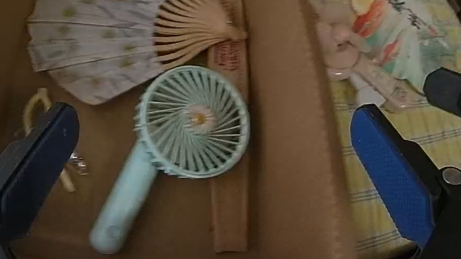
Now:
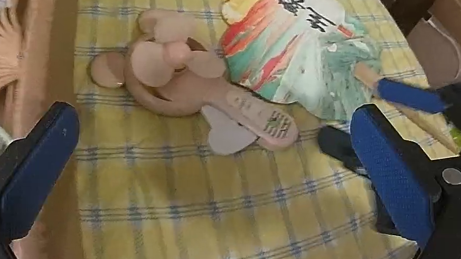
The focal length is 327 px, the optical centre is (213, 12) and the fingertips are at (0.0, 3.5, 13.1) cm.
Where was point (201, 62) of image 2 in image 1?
[357, 41]
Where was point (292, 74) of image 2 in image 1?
[402, 58]
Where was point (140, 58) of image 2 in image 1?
[321, 34]
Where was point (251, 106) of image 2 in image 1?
[383, 77]
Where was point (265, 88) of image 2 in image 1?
[386, 66]
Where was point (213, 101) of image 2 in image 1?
[358, 71]
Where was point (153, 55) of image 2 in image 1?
[326, 33]
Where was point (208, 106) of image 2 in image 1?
[355, 74]
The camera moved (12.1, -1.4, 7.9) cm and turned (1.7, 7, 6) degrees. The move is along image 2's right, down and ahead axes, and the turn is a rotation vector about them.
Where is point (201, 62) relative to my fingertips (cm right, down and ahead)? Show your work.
Same point in image 1: (357, 41)
Lens distortion: too large to triangulate
Depth by eye ≈ 25.5 cm
Right of the camera = (x − centre x) × depth ÷ focal length = (201 − 213) × 25.5 ÷ 327 = -0.9 cm
Down from the camera = (y − centre y) × depth ÷ focal length = (62 − 12) × 25.5 ÷ 327 = 3.9 cm
Offset = (right, down, depth) − fingertips = (-0.9, 3.9, 25.5) − (0.0, 3.5, 13.1) = (-0.9, 0.4, 12.4) cm
If I closed now, would that point be between the fingertips? no
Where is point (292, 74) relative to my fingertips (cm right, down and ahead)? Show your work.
Same point in image 1: (402, 58)
Lens distortion: too large to triangulate
Depth by eye ≈ 30.5 cm
Right of the camera ≈ 7.6 cm
Down from the camera ≈ 6.0 cm
Offset = (right, down, depth) − fingertips = (7.6, 6.0, 30.5) − (0.0, 3.5, 13.1) = (7.6, 2.5, 17.4) cm
If I closed now, would that point be between the fingertips? no
